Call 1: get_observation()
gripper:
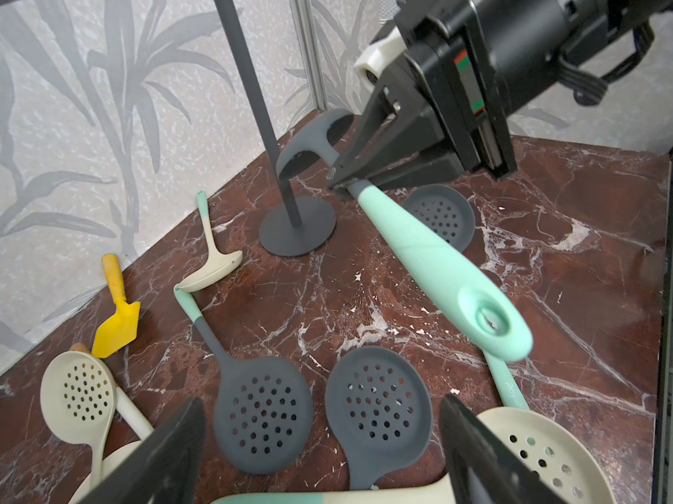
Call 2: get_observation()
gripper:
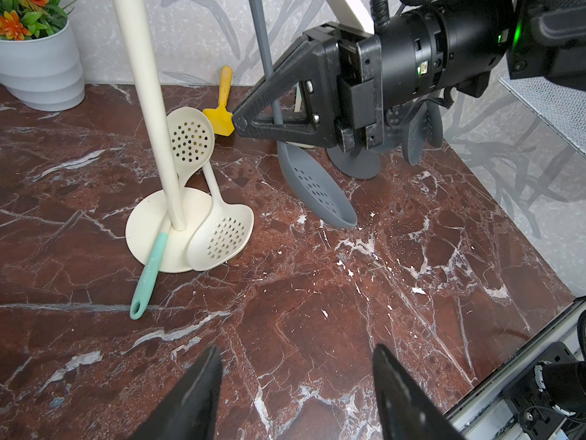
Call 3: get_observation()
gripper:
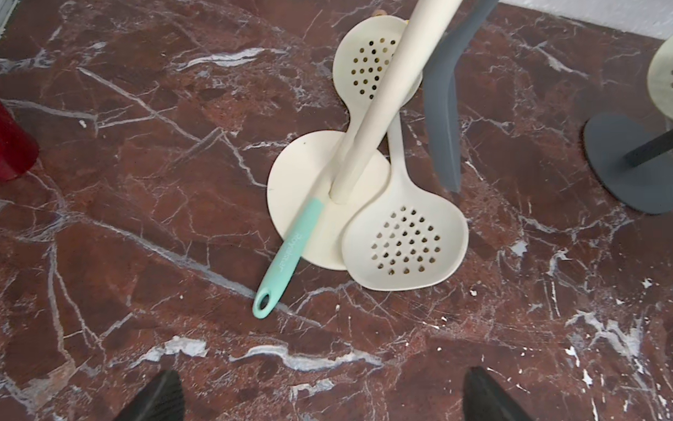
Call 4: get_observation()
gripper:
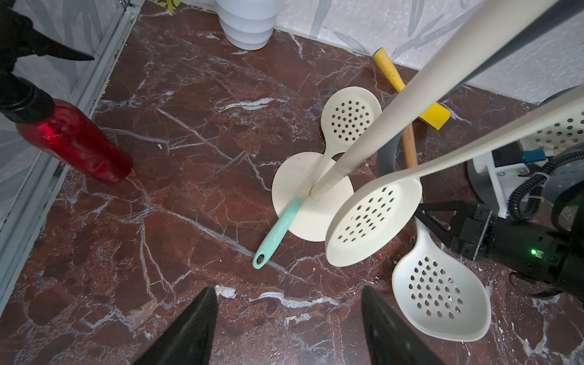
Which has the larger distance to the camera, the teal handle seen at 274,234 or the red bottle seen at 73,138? The teal handle.
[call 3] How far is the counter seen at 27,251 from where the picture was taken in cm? ~29 centimetres.
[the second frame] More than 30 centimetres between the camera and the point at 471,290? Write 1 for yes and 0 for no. 1
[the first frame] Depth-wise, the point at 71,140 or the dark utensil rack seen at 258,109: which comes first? The dark utensil rack seen at 258,109.
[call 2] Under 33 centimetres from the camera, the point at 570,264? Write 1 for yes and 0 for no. 0
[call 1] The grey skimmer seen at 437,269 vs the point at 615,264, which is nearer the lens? The grey skimmer seen at 437,269.
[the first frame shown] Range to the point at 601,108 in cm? ~51 centimetres.
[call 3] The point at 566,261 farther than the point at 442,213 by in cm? ~8 centimetres.
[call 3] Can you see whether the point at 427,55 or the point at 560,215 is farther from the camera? The point at 560,215.
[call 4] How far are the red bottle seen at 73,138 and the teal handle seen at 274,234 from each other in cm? ~23 centimetres.
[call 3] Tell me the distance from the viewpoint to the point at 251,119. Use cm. ~38 centimetres.
